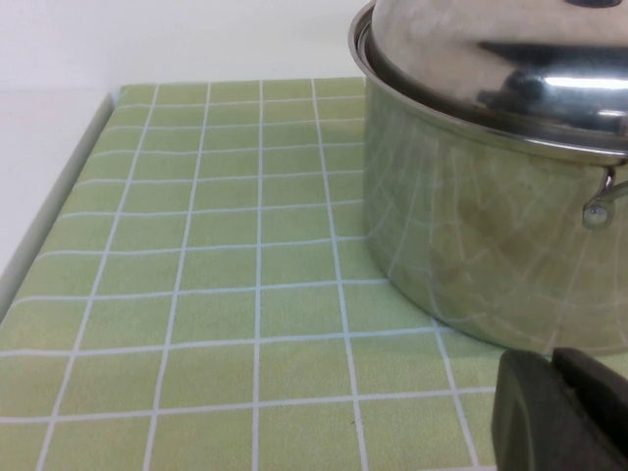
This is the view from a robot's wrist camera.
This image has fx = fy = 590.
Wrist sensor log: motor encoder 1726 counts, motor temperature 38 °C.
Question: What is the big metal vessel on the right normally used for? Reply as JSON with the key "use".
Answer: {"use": "cooking food such as soups, stews or pasta"}

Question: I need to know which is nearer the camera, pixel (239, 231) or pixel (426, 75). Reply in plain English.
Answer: Pixel (426, 75) is in front.

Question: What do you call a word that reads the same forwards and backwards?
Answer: A word that reads the same forwards and backwards is called a palindrome.

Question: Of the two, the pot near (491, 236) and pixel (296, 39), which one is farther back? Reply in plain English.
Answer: Pixel (296, 39) is farther.

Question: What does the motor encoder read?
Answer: The motor encoder reads 1726 counts.

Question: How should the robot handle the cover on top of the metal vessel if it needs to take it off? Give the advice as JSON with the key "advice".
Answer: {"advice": "Grip it by the knob on top, lift it straight up slowly and keep it level, taking care in case it is hot."}

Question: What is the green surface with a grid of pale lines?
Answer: It is a tiled countertop or tabletop.

